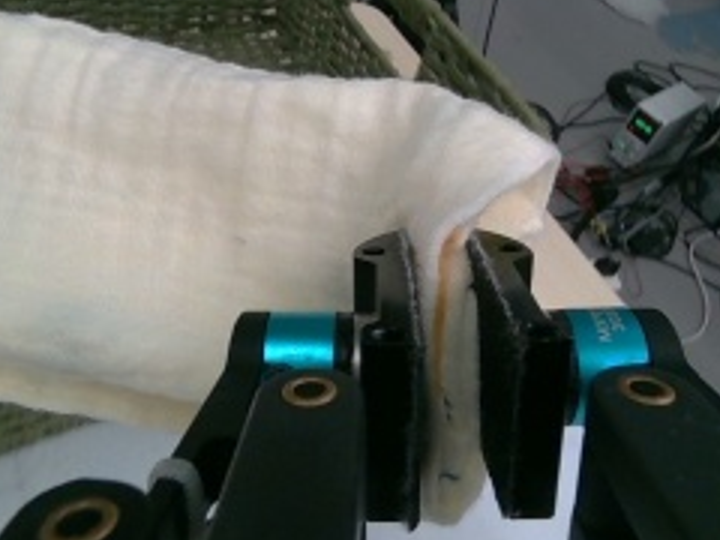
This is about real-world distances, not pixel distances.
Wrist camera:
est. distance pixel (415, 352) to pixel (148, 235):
7 cm.
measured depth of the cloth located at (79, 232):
12 cm.
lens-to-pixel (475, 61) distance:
28 cm.
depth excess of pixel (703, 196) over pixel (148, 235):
135 cm.
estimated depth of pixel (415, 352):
8 cm.
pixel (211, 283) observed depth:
12 cm.
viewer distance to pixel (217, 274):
12 cm.
